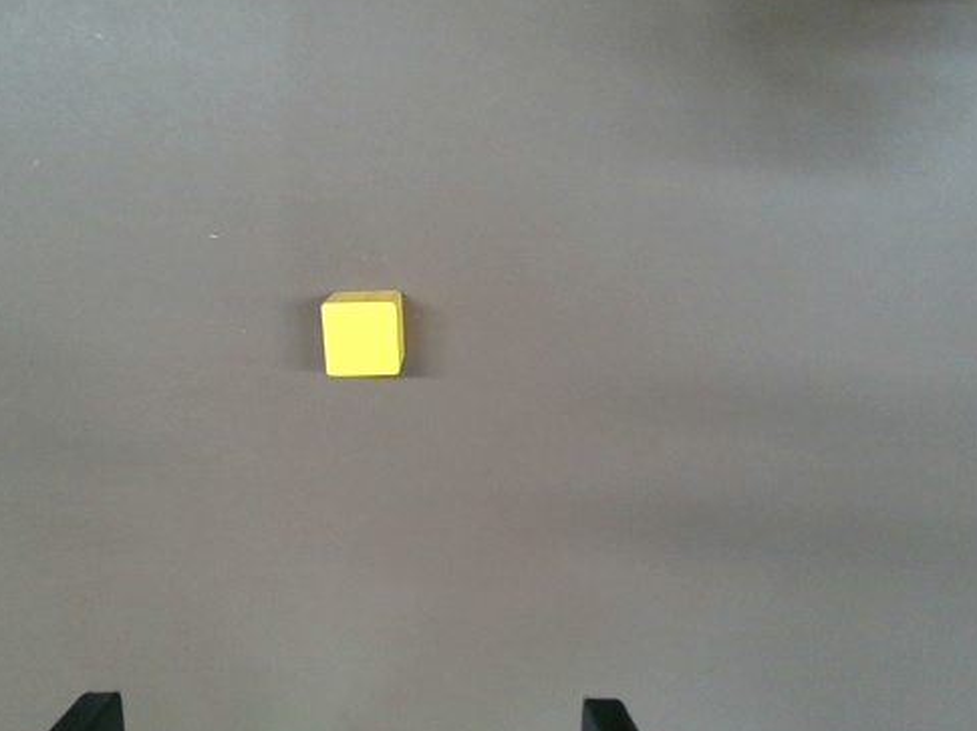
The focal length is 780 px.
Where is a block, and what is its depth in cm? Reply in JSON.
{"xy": [361, 333], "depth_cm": 51.6}
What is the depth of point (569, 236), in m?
0.53
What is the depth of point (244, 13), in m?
0.50
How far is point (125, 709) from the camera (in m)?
0.69
